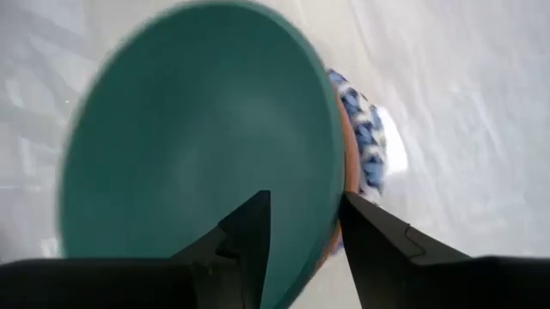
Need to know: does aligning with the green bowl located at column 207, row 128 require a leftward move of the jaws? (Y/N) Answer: Y
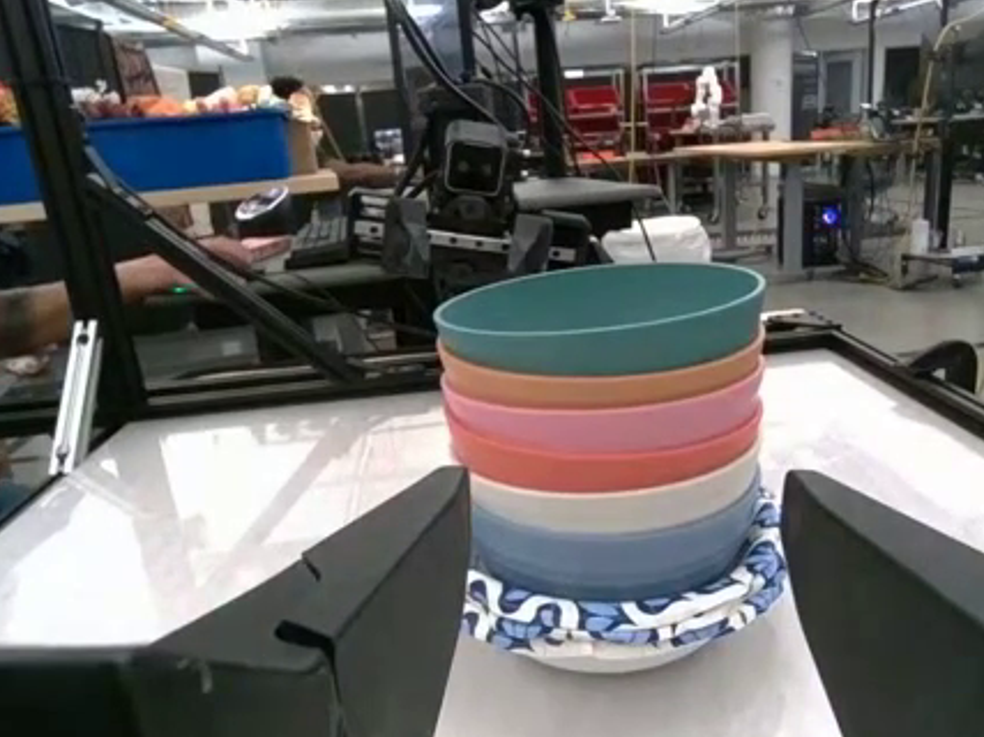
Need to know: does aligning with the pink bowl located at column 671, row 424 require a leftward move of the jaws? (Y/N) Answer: N
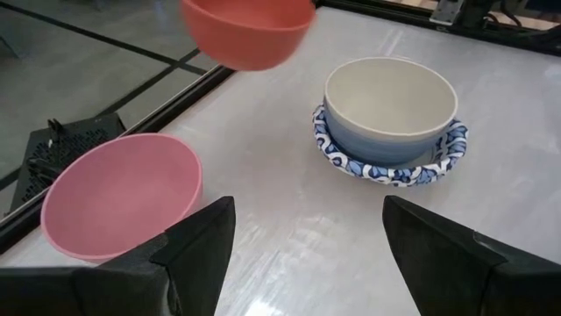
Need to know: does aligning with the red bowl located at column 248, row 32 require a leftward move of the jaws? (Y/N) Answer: Y
